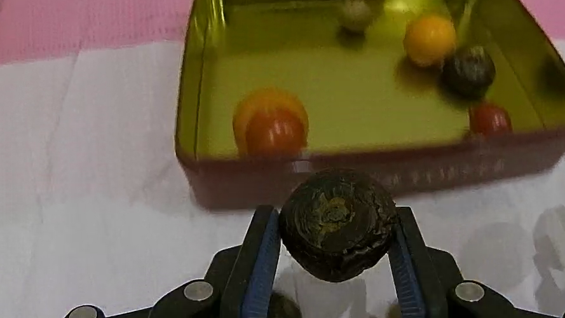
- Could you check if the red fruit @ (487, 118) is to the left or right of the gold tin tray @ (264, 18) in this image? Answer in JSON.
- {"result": "right"}
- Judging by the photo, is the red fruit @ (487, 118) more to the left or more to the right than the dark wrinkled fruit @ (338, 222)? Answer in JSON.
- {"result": "right"}
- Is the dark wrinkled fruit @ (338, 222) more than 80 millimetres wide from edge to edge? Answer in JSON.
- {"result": false}
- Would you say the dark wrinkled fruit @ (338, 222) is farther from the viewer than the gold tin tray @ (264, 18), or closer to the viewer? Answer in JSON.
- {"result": "closer"}
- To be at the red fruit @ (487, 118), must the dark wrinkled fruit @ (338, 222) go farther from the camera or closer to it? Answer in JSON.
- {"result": "farther"}
